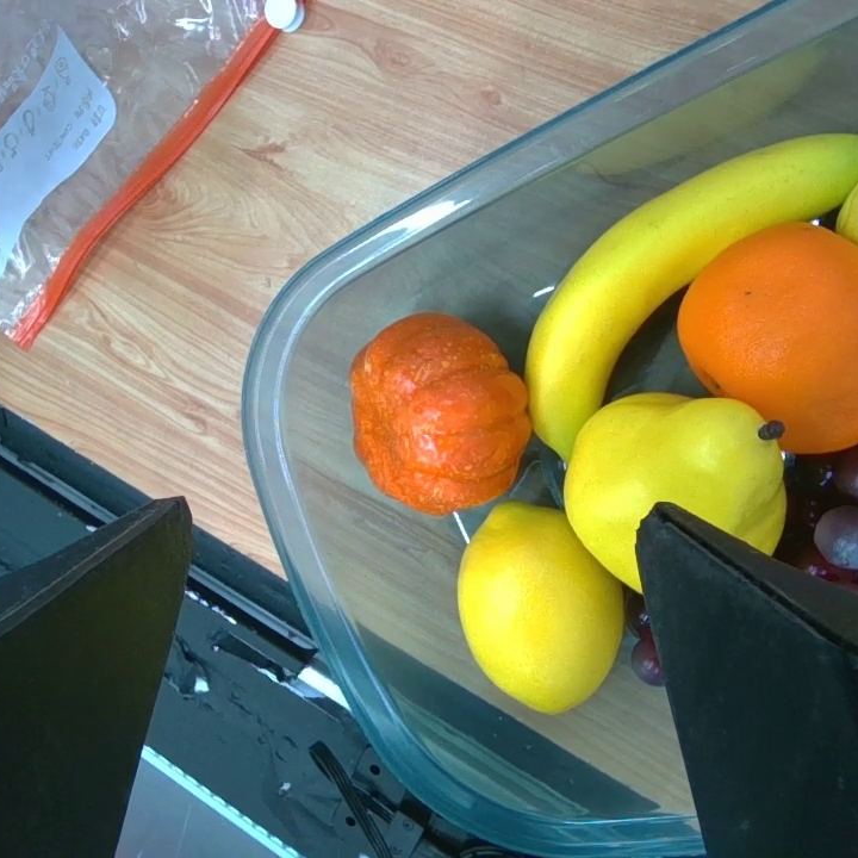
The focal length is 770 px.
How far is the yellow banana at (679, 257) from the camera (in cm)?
26.5
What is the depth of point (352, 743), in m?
0.418
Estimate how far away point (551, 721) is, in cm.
37.0
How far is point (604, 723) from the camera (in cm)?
36.1
